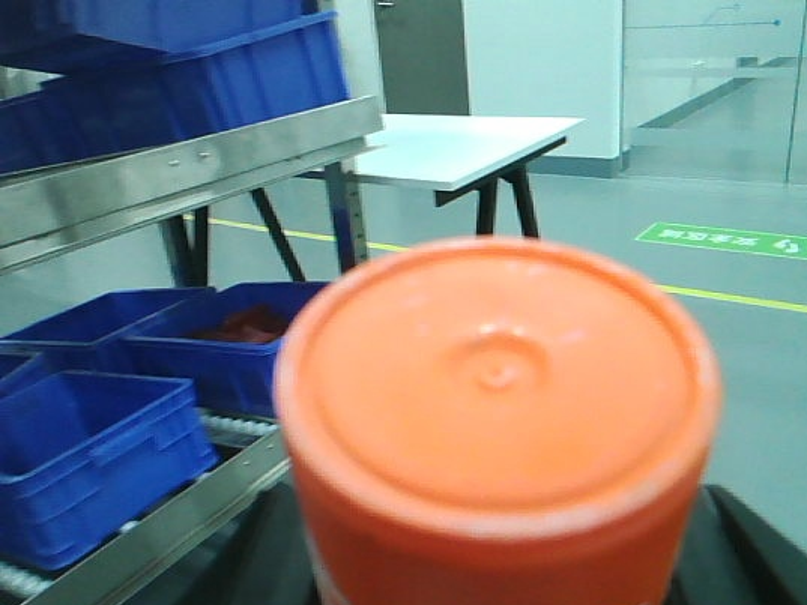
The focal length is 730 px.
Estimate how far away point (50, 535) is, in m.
1.074
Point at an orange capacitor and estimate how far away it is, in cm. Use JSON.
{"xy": [499, 404], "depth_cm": 7.8}
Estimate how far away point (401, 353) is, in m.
0.083
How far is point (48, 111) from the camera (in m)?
1.149
